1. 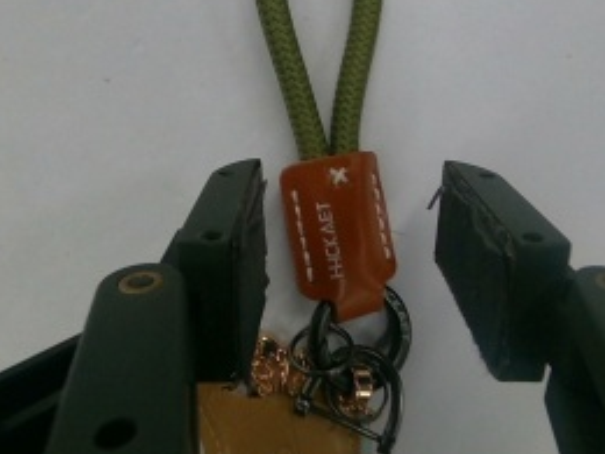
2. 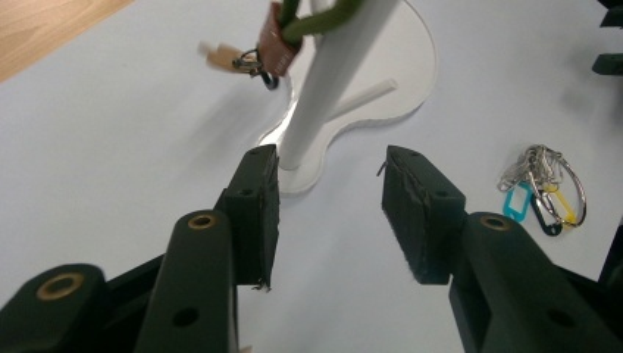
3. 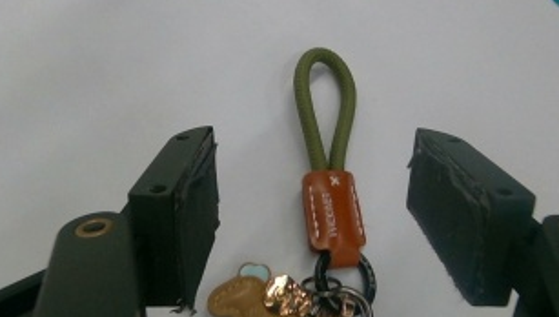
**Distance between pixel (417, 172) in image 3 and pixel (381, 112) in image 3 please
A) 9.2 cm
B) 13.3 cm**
A

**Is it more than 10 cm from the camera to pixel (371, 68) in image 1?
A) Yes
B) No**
A

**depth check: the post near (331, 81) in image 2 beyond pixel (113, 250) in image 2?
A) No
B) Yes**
A

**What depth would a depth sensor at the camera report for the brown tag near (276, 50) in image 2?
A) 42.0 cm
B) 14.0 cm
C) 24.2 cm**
B

